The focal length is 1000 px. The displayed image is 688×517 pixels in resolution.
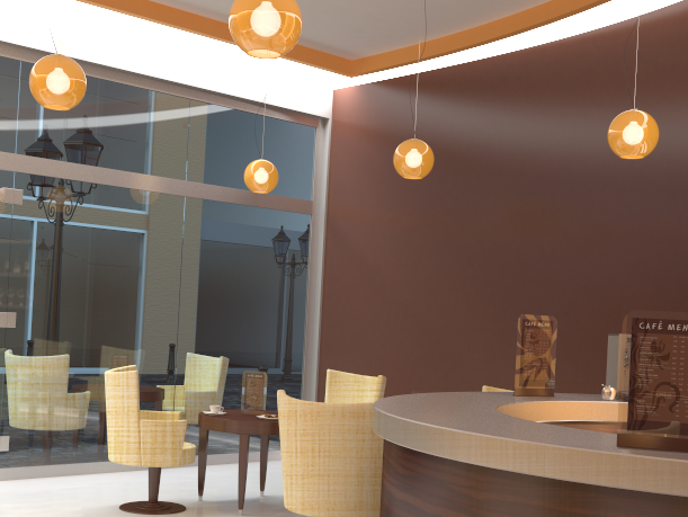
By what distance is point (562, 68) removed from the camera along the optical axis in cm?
812

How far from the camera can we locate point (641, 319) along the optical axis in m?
3.00

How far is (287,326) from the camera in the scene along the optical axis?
10.1 m

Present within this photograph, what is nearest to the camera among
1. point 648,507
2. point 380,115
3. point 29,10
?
point 648,507

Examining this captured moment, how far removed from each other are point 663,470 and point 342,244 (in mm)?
7434

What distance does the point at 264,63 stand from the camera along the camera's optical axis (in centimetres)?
977

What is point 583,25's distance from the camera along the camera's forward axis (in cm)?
803

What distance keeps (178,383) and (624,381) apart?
6651 mm

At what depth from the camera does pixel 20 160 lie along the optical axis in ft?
26.8

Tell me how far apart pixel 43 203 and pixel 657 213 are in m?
4.86

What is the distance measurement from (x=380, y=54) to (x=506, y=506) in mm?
7106

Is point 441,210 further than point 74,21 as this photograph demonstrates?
Yes

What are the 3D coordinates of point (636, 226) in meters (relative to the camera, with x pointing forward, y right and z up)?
(7.31, 2.14, 0.23)

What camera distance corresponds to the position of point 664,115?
23.5ft

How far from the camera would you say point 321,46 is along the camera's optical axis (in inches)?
375

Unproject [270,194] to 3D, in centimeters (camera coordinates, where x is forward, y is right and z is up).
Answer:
(991, -72, 63)

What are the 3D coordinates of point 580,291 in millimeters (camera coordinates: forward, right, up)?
(7754, 1839, -255)

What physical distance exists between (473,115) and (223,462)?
13.1ft

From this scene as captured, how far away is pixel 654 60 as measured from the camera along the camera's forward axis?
287 inches

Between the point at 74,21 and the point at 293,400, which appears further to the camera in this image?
the point at 74,21

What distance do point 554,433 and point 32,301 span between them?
19.4 feet

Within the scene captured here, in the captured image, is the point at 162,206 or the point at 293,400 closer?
the point at 293,400

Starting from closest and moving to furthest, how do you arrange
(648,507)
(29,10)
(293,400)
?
1. (648,507)
2. (293,400)
3. (29,10)
